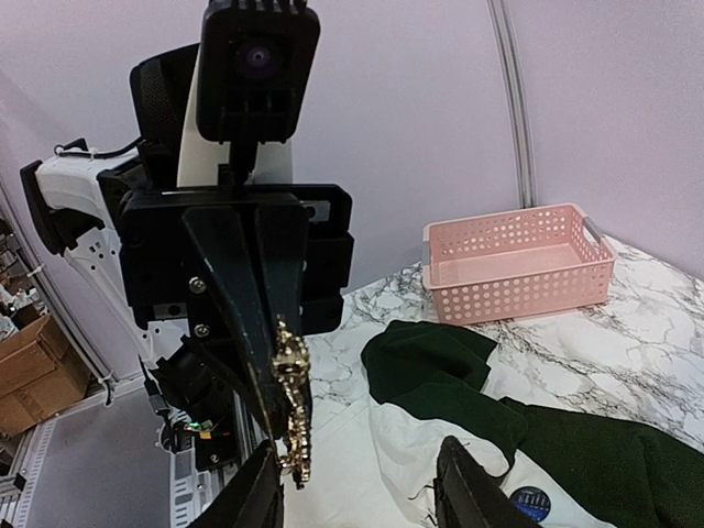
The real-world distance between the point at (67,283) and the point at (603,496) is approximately 0.853 m.
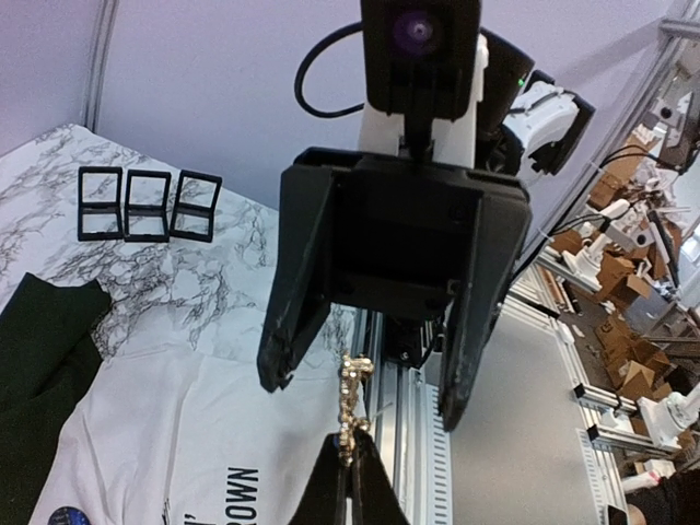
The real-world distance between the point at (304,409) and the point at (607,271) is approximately 4.030 m.
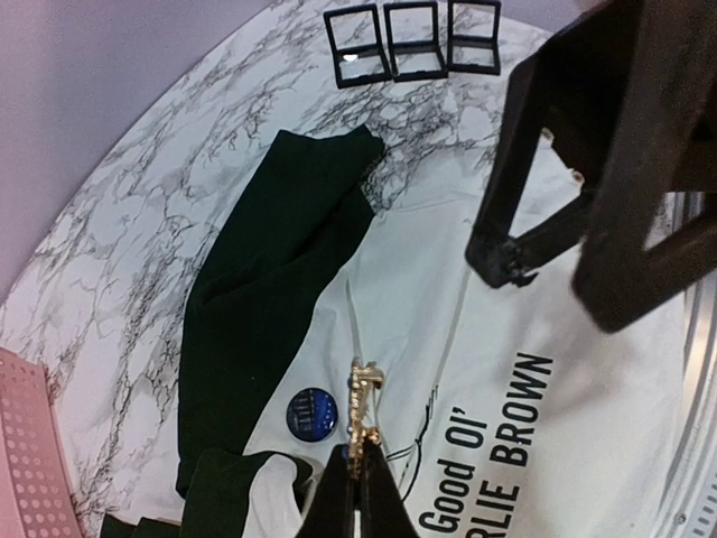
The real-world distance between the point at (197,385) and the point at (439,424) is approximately 0.208 m.
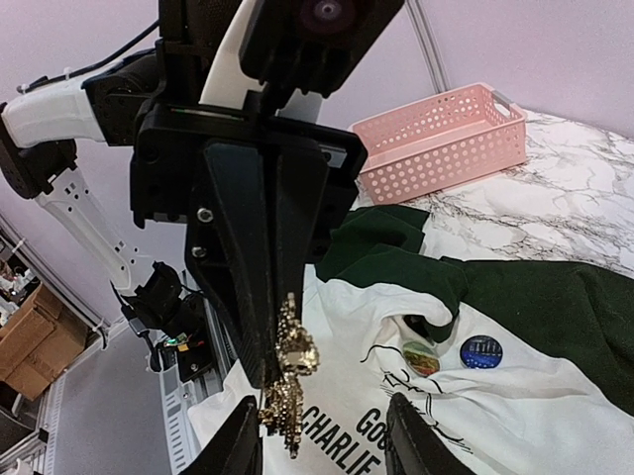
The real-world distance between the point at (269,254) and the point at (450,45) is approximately 0.786 m.
